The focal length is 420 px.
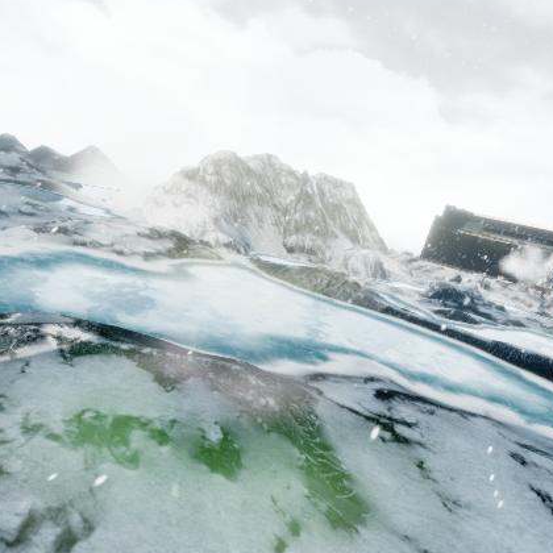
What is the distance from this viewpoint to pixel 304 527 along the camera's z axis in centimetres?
370

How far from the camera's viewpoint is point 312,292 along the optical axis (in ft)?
54.4

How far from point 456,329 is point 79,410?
14169mm

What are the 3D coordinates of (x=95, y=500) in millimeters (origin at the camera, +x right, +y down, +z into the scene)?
(-1461, 1814, 3093)

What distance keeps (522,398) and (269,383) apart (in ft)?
27.8

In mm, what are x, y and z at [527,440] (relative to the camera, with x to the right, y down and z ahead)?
(4251, 2843, 7466)

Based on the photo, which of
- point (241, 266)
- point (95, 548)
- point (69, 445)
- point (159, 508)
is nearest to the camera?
point (95, 548)

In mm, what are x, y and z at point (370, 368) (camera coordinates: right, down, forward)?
(2111, 2130, 9749)

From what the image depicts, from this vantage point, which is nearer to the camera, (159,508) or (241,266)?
(159,508)

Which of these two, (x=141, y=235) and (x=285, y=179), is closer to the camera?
(x=141, y=235)

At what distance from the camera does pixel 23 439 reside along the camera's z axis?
3.41 metres

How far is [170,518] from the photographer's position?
10.6ft

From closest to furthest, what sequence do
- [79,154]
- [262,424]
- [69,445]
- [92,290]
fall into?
[69,445] < [262,424] < [92,290] < [79,154]

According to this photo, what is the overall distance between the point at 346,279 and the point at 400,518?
13.5 meters

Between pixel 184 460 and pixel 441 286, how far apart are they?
67.6 feet

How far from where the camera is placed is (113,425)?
3.91 m

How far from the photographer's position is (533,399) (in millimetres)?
11383

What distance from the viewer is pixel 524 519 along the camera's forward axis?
16.9 feet

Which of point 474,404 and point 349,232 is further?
point 349,232

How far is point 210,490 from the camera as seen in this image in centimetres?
368

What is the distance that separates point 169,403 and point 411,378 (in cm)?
712

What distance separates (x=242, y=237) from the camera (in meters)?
24.2

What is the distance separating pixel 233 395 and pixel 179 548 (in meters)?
2.19
